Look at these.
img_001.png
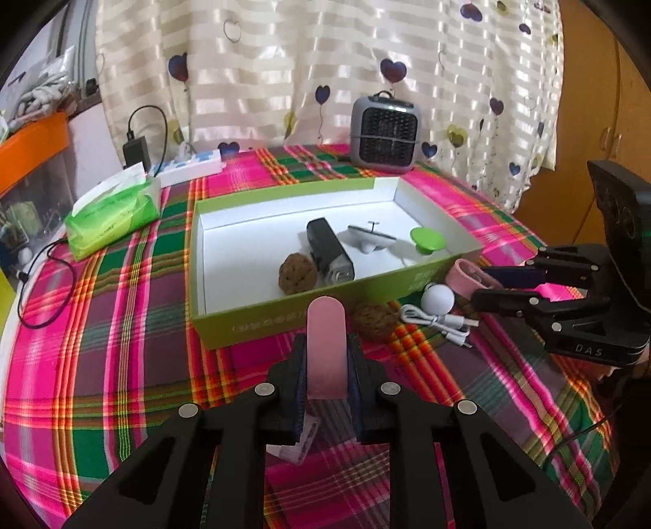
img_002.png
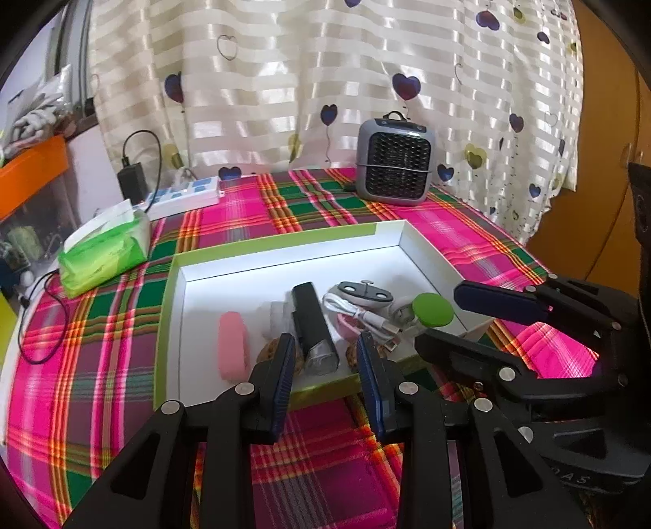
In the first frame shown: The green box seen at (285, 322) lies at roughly 15.5 cm from the camera.
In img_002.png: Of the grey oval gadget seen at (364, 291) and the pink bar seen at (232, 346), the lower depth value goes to the pink bar.
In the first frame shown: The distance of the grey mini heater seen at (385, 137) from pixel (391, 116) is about 3.8 cm.
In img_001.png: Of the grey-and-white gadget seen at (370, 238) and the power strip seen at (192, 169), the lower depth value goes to the grey-and-white gadget.
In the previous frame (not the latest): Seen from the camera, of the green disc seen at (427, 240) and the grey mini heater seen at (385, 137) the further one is the grey mini heater.
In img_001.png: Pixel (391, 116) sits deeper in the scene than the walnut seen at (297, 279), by 16.3 cm.
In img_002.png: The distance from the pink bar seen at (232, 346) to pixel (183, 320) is 7.3 cm.
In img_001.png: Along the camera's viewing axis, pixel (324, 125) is 48.5 cm out.
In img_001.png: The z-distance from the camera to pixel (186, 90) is 31.3 cm.
